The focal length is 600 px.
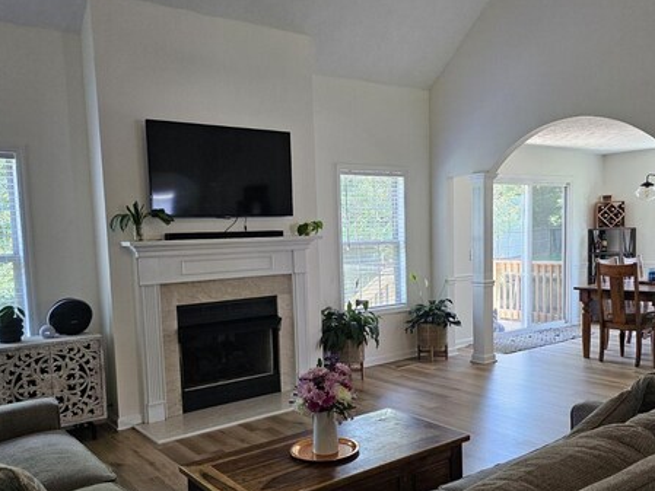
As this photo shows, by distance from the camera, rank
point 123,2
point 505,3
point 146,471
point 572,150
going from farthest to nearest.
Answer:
1. point 572,150
2. point 505,3
3. point 123,2
4. point 146,471

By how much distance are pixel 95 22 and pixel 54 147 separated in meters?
0.97

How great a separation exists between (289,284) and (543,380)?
8.38 feet

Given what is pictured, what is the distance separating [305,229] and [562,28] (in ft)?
9.58

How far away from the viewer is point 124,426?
4.53m

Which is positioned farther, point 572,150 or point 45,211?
point 572,150

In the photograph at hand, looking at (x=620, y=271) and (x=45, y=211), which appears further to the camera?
(x=620, y=271)

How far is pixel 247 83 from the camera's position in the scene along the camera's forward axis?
204 inches

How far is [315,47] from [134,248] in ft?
8.39

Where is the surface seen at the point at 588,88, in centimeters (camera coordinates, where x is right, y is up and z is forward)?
(228, 137, 518)

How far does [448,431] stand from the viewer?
9.20 ft

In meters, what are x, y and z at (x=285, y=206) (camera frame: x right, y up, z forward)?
(-0.36, 0.34, 5.29)

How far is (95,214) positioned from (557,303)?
6.68 meters

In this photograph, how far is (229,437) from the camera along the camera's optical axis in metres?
4.21

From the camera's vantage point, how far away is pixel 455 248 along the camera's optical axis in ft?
22.9

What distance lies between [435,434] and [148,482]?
179 centimetres

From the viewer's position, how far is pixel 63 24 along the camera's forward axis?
4.66 meters

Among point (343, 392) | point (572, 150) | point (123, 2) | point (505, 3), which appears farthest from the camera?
point (572, 150)

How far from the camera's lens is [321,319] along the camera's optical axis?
18.6 ft

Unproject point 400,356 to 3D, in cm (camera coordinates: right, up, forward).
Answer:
(82, -125, 659)

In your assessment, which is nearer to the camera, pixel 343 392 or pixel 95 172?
pixel 343 392

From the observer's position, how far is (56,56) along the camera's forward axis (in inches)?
185

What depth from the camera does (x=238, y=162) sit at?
16.5 ft
